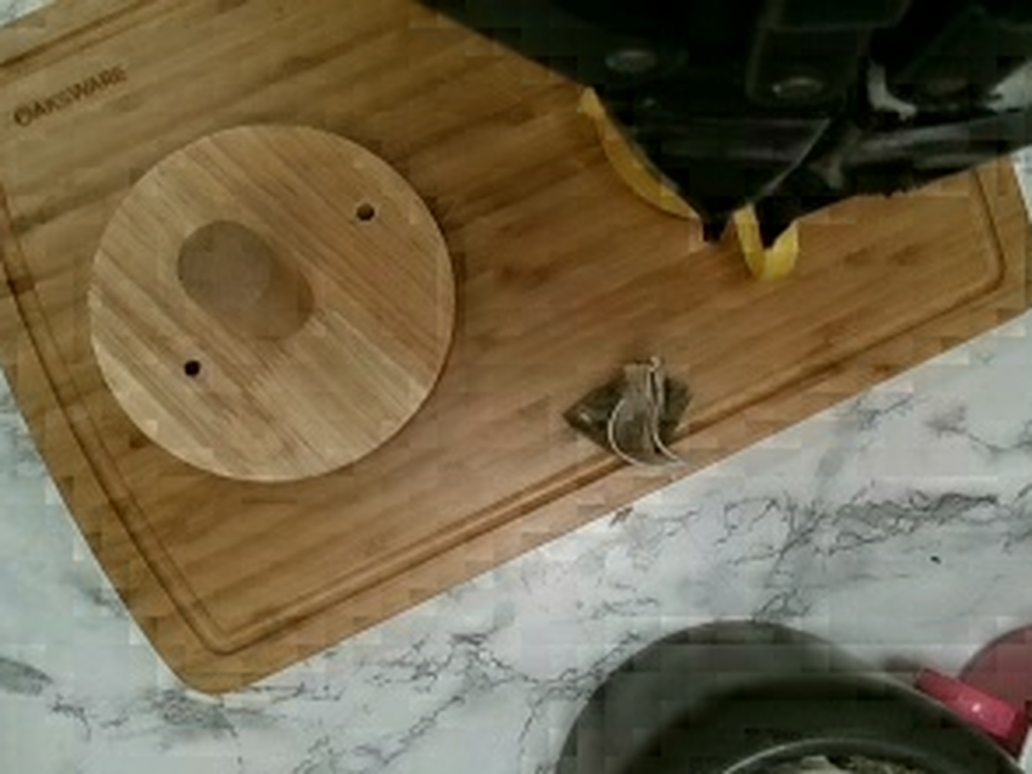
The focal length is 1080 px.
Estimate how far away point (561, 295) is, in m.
0.455
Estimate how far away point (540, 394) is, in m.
0.452
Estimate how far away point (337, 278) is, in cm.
42.6
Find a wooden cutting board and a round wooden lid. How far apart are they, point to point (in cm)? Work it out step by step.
Wooden cutting board: at (253, 569), depth: about 44.1 cm
Round wooden lid: at (271, 299), depth: about 37.4 cm
Gap in the image plane: about 10.6 cm
Depth gap = 44.1 - 37.4 = 6.7 cm
Distance = sqrt(gap in the image plane^2 + depth gap^2) = sqrt(10.6^2 + 6.7^2) = 12.5 cm
